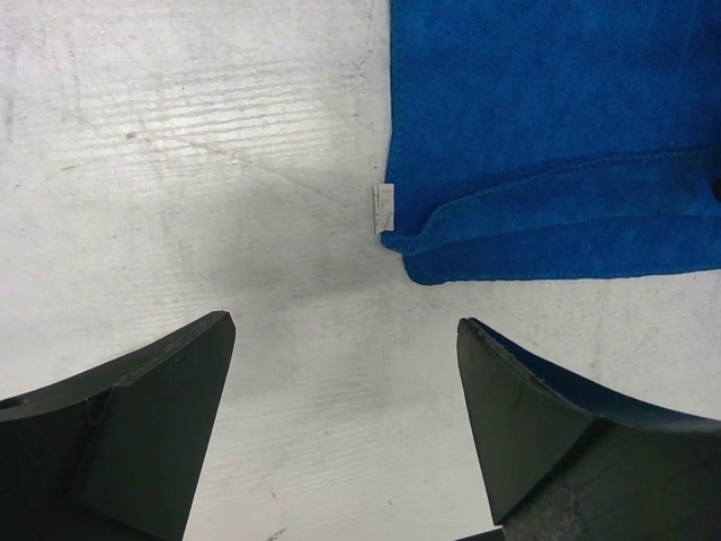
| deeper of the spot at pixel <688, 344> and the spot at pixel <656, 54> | spot at pixel <688, 344> |
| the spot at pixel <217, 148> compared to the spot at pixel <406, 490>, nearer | spot at pixel <217, 148> |
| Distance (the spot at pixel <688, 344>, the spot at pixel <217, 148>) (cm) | 31.3 |
